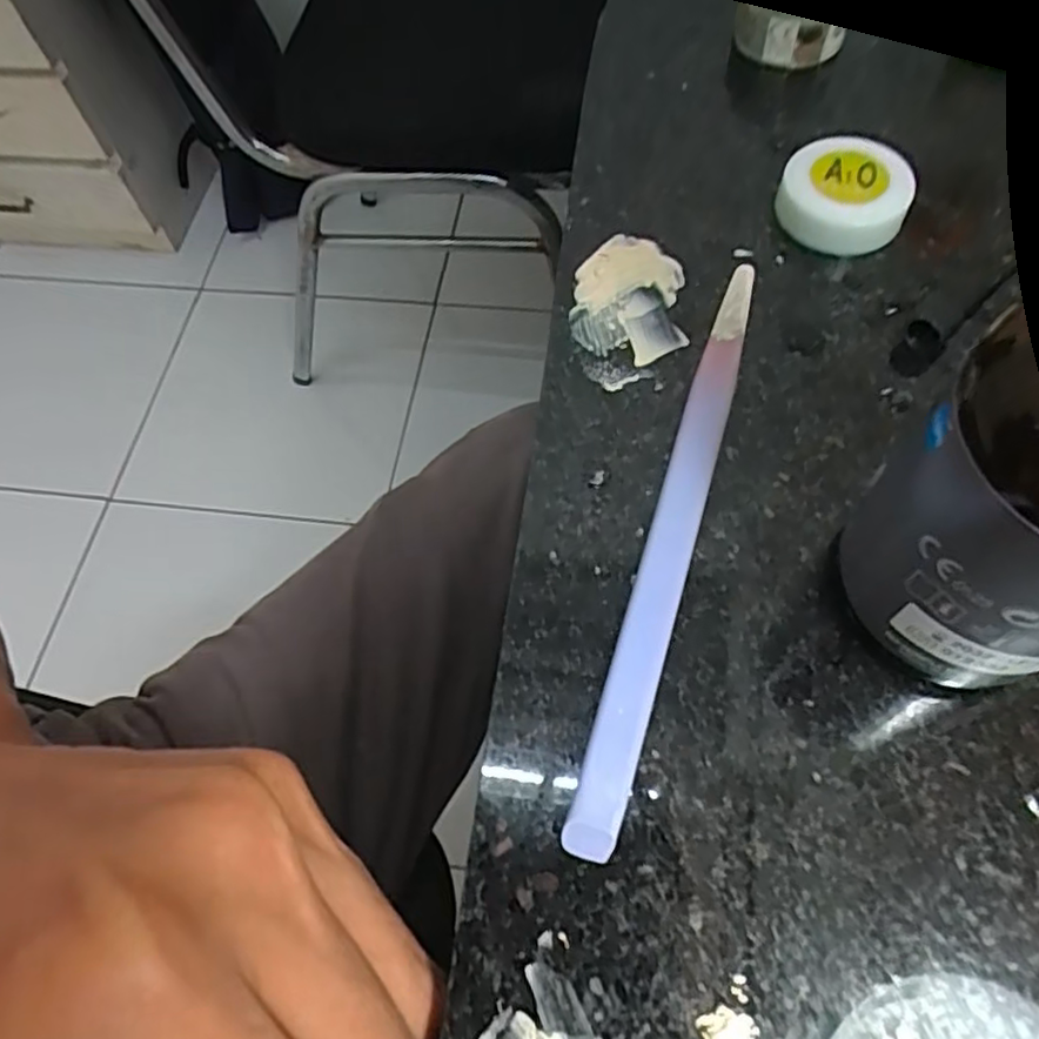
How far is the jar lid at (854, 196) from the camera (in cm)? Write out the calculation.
Edges: (774, 197), (915, 196)
Physical size ~ 3.6 cm
Size in the image = sqrt((915 - 774)**2 + (197 - 196)**2) = 141 px
Focal length ~ 750 px
Depth = focal length * physical size / size in the image = 750 * 3.6 / 141 = 19.1 cm
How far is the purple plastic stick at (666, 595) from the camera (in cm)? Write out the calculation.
Edges: (753, 267), (583, 860)
Physical size ~ 13.2 cm
Size in the image = sqrt((753 - 583)**2 + (860 - 267)**2) = 617 px
Depth = focal length * physical size / size in the image = 750 * 13.2 / 617 = 16.0 cm
